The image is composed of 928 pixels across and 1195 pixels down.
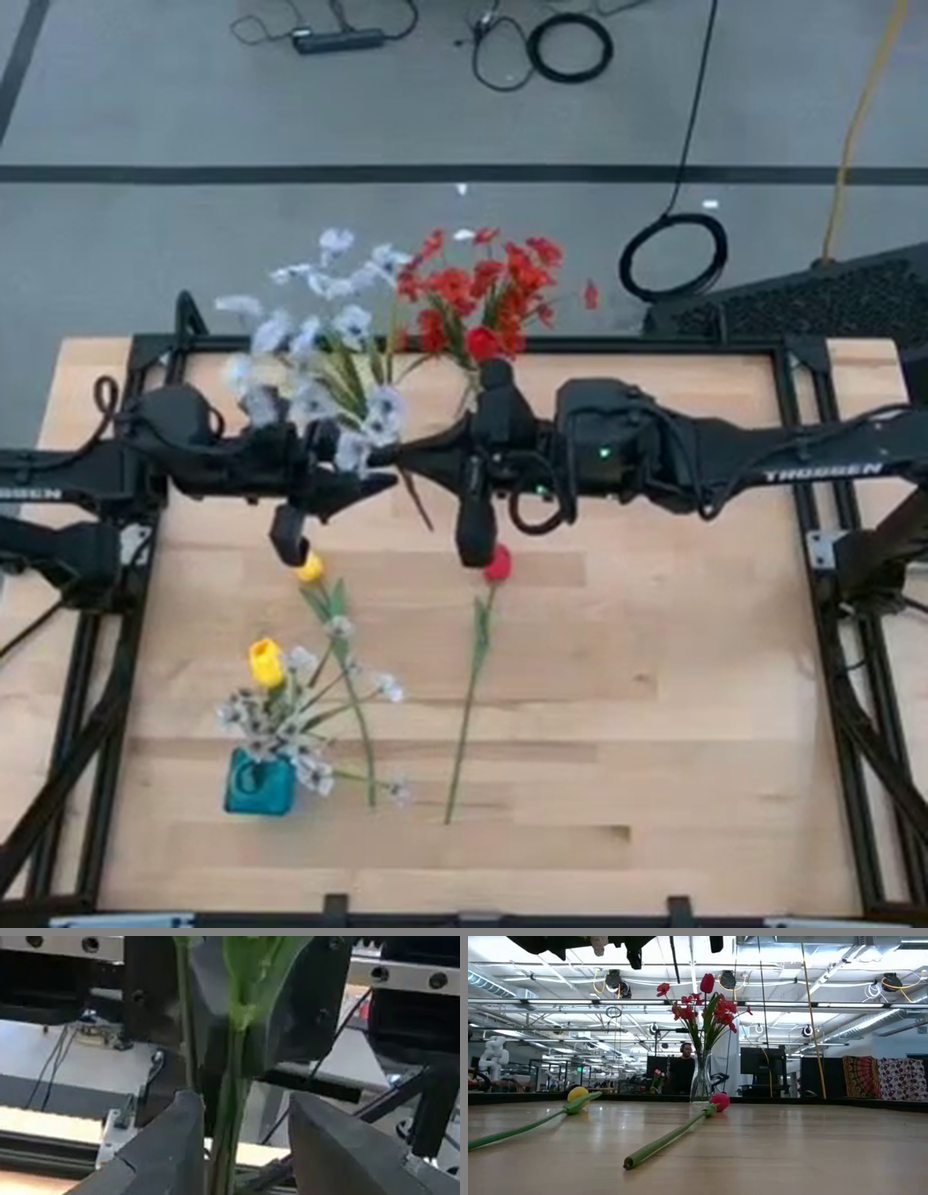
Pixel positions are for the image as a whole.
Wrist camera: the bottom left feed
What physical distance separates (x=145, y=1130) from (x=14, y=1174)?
2.065 feet

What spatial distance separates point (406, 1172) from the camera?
2.80 inches

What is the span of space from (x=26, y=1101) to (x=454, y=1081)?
254.8cm

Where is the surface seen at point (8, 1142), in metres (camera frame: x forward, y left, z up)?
(0.684, 0.313, -0.108)

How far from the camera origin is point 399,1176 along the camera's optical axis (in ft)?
0.230

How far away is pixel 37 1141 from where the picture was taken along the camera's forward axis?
2.277 feet

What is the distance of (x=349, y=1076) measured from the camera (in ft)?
3.797

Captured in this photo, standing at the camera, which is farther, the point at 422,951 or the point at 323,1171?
the point at 422,951

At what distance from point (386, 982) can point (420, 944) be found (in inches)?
0.79

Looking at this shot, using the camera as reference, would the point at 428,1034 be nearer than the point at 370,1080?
Yes

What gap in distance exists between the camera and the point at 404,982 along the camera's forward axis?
16.7 centimetres

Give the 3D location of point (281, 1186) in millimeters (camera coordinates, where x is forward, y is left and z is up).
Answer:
(729, -72, -174)

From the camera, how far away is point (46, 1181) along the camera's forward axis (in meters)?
0.641

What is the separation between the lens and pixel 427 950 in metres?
0.172

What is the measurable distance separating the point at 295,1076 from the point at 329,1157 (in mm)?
1068

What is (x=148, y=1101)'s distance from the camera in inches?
24.71

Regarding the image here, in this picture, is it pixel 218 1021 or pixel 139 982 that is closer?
pixel 218 1021
